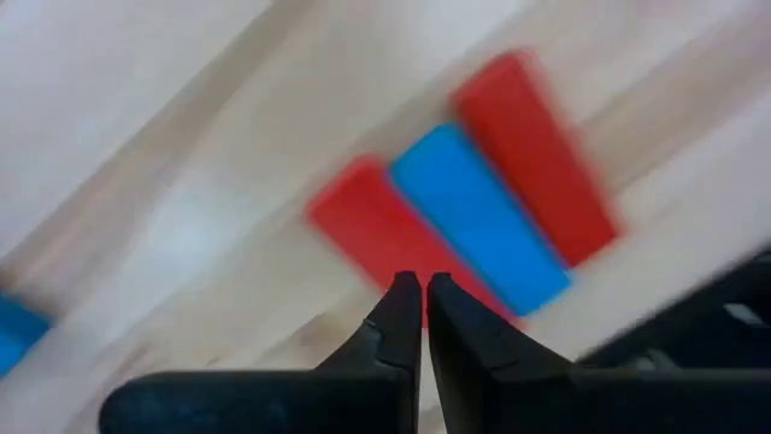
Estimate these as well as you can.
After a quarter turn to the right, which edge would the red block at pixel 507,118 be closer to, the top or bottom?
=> Bottom
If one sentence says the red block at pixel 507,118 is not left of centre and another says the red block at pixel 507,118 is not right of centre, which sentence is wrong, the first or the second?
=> The second
